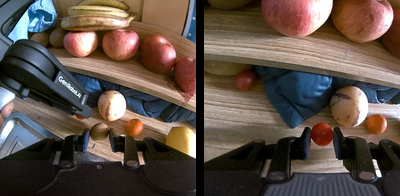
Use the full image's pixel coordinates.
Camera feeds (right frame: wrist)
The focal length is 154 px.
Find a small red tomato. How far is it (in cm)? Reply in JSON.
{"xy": [321, 134], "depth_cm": 14.2}
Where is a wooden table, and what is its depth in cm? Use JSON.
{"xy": [206, 116], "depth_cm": 14.4}
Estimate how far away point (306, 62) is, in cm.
14.0
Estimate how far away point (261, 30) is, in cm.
13.3
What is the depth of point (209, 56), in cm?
11.2
